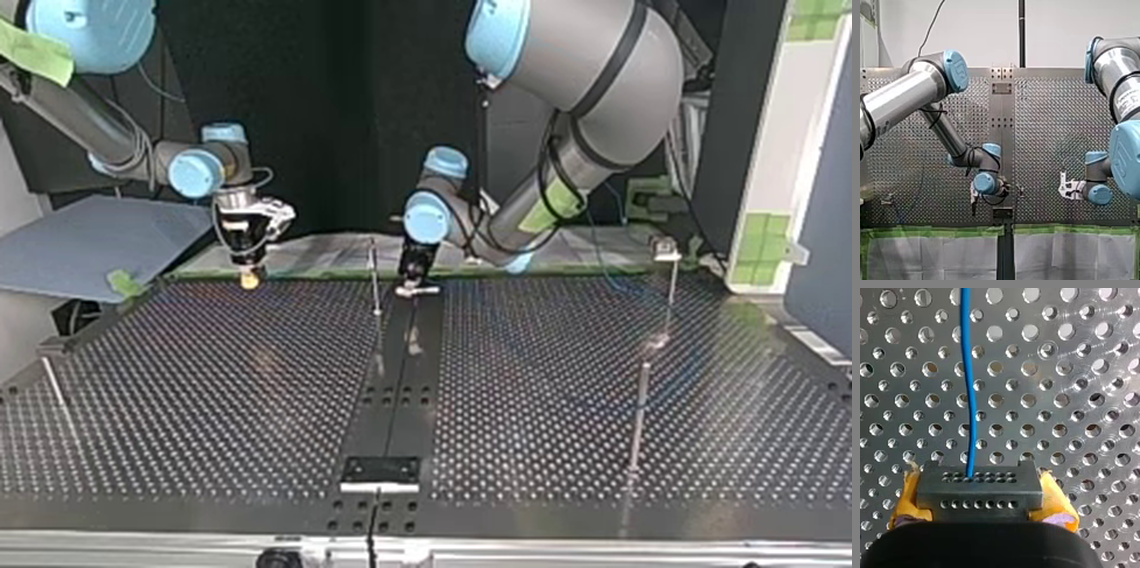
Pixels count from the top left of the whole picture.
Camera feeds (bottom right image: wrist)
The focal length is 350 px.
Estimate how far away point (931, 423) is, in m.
0.229
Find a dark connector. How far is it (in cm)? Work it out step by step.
Location: (979, 483)
Endpoints: (917, 491), (1041, 491)
Size in pixels = 1041 − 917 = 124 px
Physical size ≈ 4.0 cm
Depth = focal length × physical size ÷ size in pixels = 350 × 4.0 ÷ 124 = 11.3 cm
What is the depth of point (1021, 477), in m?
0.119
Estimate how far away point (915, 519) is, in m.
0.113
